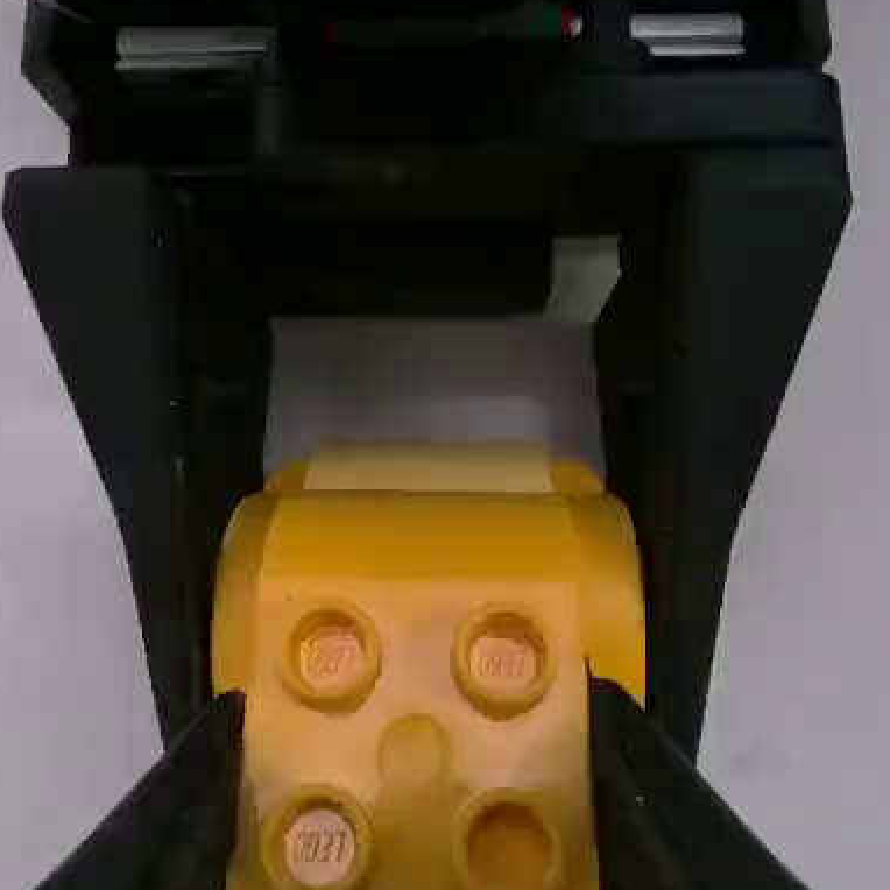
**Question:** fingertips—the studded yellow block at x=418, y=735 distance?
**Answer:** 0.5 inches

